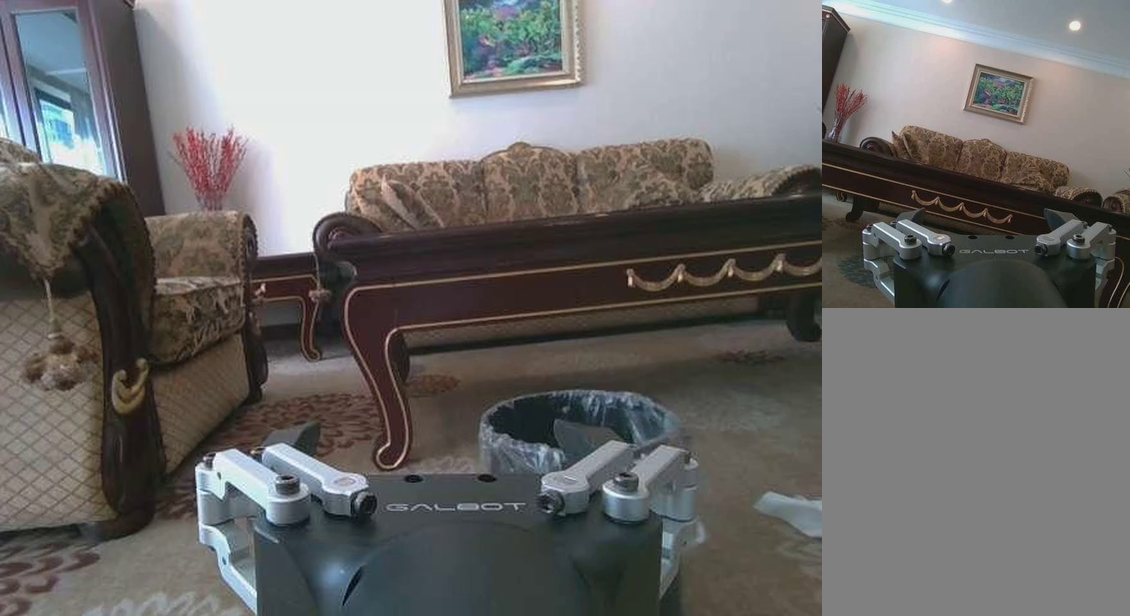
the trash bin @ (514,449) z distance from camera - 0.53 m.
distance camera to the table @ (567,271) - 1.07 m.
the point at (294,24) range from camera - 2.94 m.
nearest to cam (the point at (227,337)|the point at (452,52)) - The point at (227,337).
